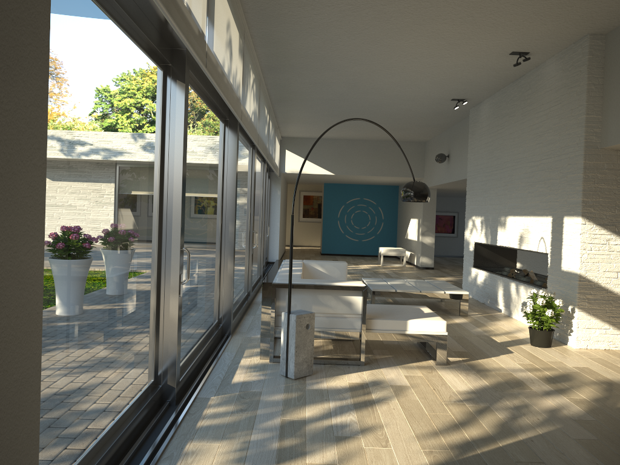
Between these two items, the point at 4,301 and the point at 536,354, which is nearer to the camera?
the point at 4,301

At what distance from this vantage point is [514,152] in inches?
273

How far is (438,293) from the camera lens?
6.77 meters

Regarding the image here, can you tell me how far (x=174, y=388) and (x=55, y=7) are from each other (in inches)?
91.2

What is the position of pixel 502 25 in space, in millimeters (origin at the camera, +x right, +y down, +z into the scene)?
(1807, -1879, 5047)

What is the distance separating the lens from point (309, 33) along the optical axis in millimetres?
5455

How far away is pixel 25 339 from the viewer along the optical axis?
1.32m

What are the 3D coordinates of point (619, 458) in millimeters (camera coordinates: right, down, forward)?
(1614, 1211, 2797)

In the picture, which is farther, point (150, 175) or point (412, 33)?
point (412, 33)

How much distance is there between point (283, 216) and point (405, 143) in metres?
4.17

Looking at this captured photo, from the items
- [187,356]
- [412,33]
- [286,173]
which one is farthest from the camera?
[286,173]

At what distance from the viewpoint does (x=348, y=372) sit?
4.15m

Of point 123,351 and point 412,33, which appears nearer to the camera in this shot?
point 123,351

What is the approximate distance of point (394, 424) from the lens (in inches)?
124

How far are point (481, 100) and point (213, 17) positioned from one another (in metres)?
5.71

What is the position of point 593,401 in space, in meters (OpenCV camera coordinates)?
(1.94, 1.21, 3.69)

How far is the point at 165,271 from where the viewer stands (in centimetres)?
335

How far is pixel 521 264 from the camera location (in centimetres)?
1170

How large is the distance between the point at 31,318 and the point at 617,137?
5112 millimetres

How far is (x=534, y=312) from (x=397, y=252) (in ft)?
26.7

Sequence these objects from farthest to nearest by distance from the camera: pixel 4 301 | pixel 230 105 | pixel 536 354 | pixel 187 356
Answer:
pixel 536 354 > pixel 230 105 > pixel 187 356 > pixel 4 301

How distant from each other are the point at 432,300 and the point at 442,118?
3.58m

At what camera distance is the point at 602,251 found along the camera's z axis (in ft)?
17.1
